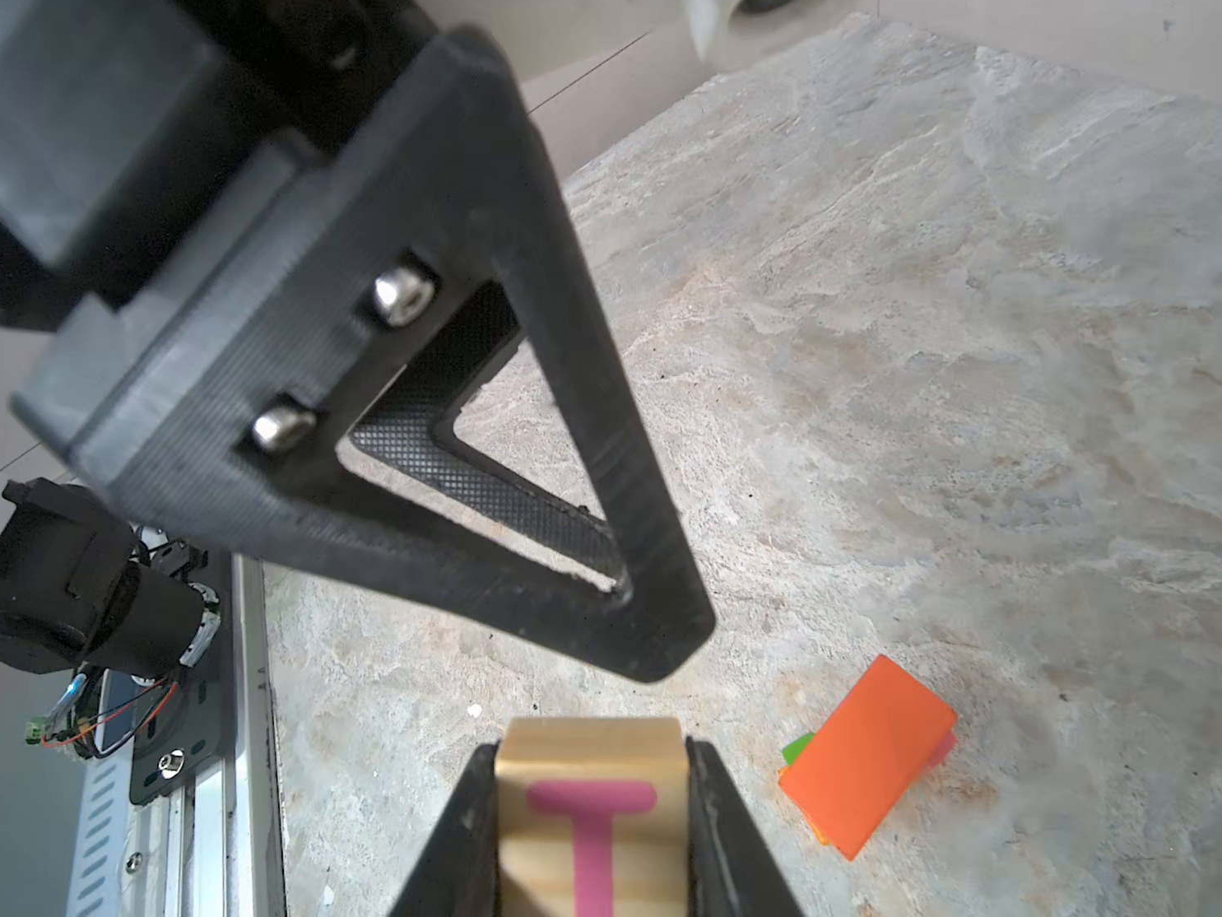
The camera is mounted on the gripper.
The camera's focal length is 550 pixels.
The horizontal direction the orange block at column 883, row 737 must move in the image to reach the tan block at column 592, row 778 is left.
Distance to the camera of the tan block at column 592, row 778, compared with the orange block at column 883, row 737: closer.
